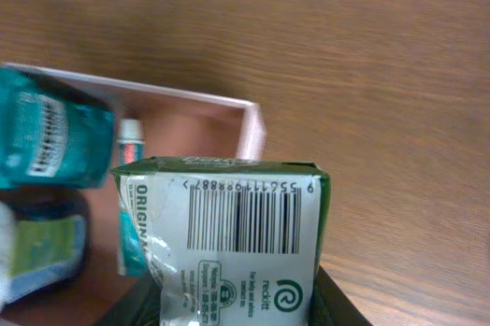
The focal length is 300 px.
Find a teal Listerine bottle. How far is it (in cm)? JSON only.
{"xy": [20, 129], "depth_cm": 19.2}
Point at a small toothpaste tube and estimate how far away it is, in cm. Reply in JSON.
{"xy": [130, 149], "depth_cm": 28.0}
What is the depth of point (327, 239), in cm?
25.8
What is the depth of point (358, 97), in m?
0.26
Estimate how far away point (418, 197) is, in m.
0.25
